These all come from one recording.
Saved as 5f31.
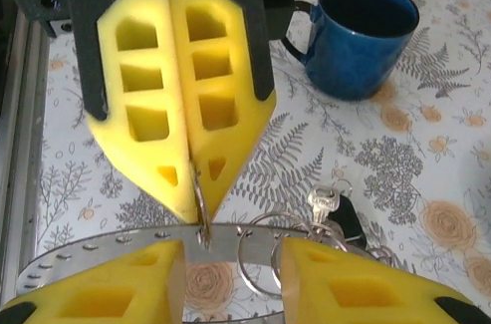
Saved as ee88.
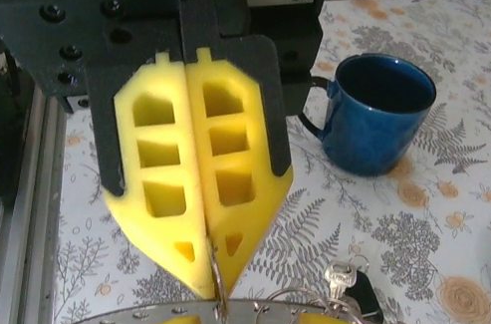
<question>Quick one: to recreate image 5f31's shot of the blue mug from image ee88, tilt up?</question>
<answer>no</answer>
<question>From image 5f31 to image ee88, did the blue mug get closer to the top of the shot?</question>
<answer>no</answer>
